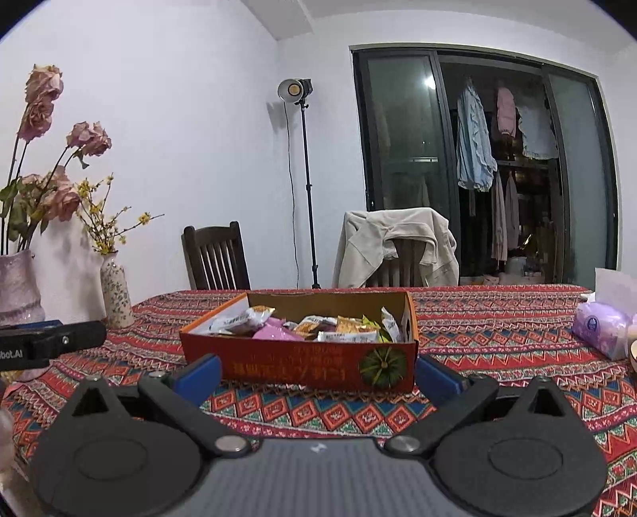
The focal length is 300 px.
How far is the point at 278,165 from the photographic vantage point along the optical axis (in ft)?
6.11

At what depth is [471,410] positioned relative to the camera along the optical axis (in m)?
0.07

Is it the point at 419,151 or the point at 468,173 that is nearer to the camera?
the point at 419,151

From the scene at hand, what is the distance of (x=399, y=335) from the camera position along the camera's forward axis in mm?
434

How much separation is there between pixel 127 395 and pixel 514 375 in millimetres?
417

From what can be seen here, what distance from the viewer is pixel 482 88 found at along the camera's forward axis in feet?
6.75

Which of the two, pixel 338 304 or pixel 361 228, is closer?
pixel 338 304

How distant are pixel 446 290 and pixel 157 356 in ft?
2.28

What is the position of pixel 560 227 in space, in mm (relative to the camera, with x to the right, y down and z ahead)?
(3026, -749, 2745)

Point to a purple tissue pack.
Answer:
[603, 328]

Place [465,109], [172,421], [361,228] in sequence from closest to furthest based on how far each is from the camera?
[172,421] < [361,228] < [465,109]

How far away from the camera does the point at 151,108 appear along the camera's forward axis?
2.642 ft

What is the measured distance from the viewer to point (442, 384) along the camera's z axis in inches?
3.83

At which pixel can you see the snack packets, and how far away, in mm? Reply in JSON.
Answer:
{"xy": [303, 324], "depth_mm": 525}

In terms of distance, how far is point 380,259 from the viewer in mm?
1318

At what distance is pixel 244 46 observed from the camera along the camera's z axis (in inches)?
53.99

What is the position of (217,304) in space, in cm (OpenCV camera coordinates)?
(-28.2, 4.8, 78.9)

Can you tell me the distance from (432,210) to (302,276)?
110.3 centimetres

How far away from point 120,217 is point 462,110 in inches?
110.21
